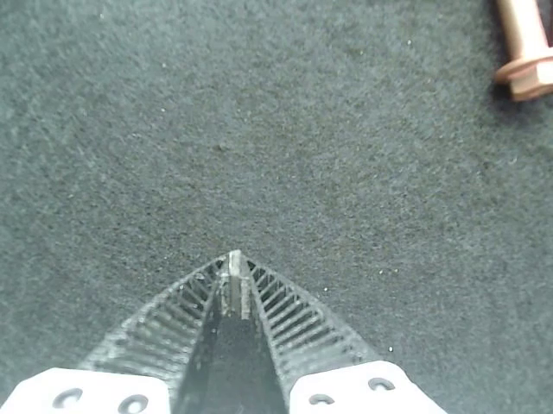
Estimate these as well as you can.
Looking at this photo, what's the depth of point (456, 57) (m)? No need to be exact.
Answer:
It's about 0.14 metres away.
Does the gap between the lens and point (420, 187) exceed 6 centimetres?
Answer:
Yes.
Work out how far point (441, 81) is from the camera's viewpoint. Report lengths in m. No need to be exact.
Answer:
Somewhere near 0.14 metres.
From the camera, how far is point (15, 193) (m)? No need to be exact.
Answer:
Close to 0.14 metres.
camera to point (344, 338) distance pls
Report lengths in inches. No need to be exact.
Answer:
4 inches, roughly.
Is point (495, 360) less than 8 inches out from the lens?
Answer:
Yes.
